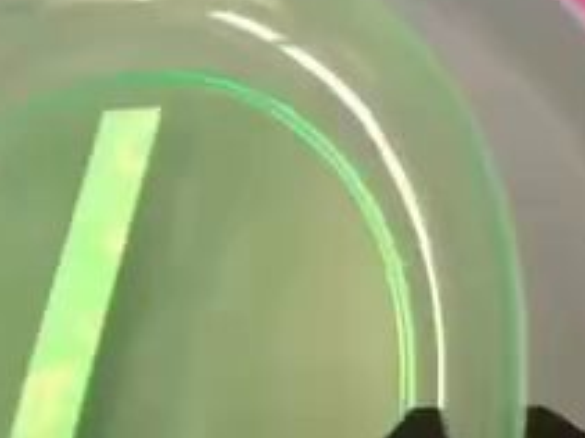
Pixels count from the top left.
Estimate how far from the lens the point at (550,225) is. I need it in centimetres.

Close to 12.5 centimetres.

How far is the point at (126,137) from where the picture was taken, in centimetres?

It's about 15.3 centimetres away.

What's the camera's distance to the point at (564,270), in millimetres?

The depth is 122 millimetres.

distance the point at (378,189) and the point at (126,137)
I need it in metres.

About 0.045 metres.

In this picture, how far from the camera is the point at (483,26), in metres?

I'd estimate 0.140 metres.

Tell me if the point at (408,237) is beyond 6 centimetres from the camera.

Yes

